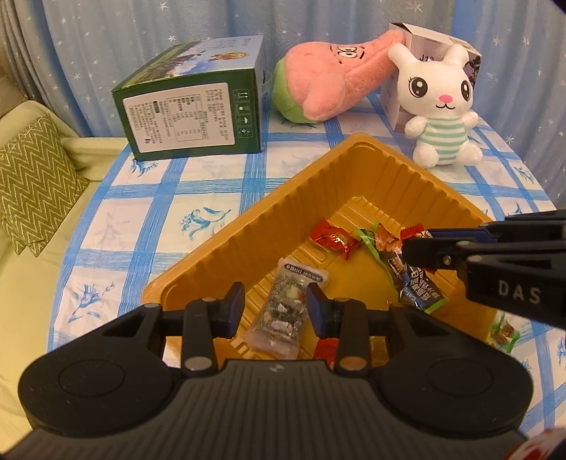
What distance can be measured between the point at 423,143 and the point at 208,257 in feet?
1.066

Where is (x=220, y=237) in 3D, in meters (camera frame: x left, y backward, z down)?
(0.043, -0.198, 0.010)

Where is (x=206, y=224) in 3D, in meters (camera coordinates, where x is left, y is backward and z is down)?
(0.079, -0.289, 0.000)

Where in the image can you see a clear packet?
(283,311)

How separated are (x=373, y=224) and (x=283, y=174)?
5.16 inches

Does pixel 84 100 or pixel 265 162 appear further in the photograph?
pixel 84 100

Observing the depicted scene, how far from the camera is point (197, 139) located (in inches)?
13.61

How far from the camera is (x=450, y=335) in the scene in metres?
0.063

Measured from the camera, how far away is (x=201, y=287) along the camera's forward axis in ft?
0.648

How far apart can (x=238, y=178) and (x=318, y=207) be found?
0.126m

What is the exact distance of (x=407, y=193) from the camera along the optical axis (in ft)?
0.835

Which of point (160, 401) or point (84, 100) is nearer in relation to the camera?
point (160, 401)

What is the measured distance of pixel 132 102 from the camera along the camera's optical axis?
0.292 meters

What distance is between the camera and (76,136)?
873mm

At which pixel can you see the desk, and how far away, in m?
(177, 198), 0.315 m

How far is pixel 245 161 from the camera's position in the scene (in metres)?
0.356

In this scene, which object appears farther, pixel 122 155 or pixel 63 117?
pixel 63 117

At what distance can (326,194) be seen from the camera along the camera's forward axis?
261mm

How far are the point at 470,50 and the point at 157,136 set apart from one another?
0.509 metres
